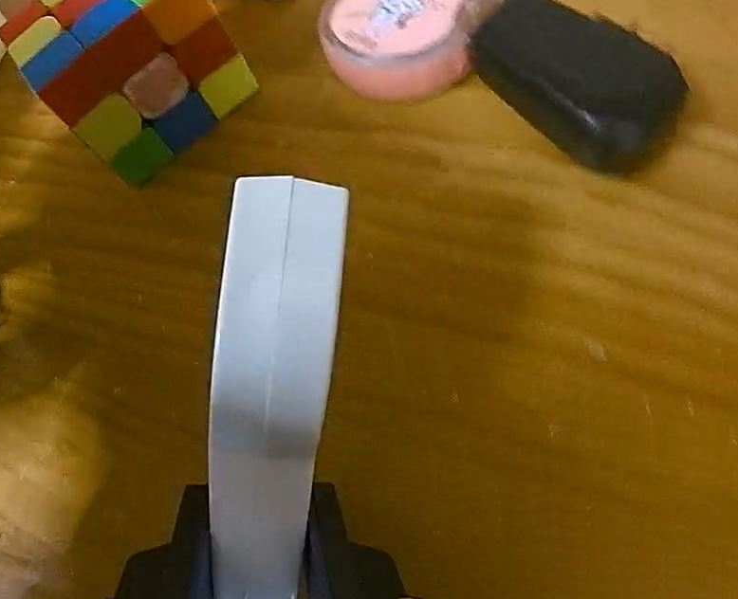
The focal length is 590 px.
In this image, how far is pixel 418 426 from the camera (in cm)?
13.7

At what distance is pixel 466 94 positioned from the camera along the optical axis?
16.9 centimetres

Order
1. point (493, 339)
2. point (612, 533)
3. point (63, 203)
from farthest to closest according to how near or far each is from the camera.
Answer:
point (63, 203), point (493, 339), point (612, 533)

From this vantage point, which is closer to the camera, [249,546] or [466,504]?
[249,546]

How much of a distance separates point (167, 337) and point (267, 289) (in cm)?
8.4

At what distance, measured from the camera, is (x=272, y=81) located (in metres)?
0.18

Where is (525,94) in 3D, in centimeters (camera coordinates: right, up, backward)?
(4.3, 5.5, -14.8)

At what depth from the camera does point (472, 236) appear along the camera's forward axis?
0.498 ft

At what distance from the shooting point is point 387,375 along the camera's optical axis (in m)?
0.14

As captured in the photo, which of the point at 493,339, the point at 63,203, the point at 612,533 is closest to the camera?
the point at 612,533

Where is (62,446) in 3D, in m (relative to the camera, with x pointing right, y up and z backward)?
(-0.089, -0.043, -0.150)

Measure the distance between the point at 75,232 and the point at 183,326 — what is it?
2.34 inches

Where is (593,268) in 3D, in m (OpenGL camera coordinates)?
(0.058, 0.009, -0.143)

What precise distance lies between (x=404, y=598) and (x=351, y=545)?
16 mm

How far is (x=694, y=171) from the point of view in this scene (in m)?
0.15

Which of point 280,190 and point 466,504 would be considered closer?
point 280,190

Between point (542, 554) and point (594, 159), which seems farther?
point (594, 159)

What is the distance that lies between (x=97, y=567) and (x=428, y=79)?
0.17m

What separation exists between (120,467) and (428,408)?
8.4 cm

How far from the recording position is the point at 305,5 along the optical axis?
0.647ft

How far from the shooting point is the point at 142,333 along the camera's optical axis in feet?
0.52

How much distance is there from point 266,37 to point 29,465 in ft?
0.54

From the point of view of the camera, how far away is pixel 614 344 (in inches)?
5.33
